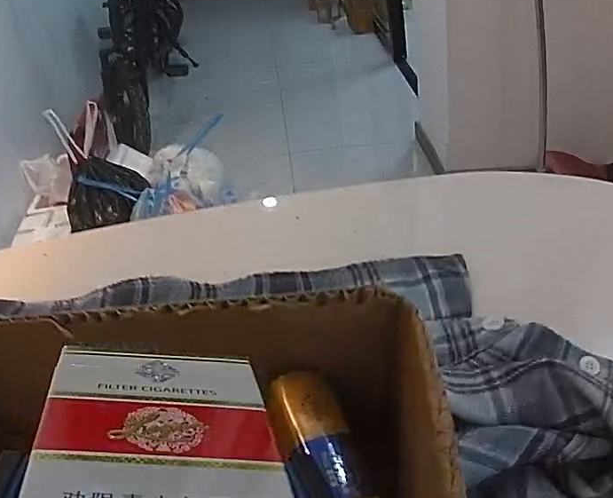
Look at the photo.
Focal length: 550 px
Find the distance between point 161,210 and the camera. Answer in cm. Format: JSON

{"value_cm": 133.2}

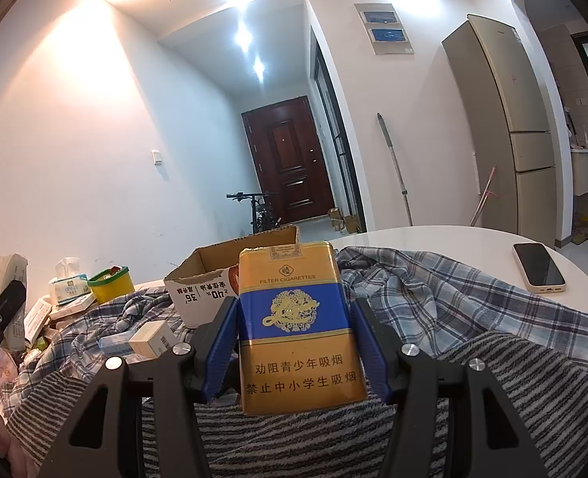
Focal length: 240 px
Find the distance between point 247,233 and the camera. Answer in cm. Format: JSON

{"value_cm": 293.8}

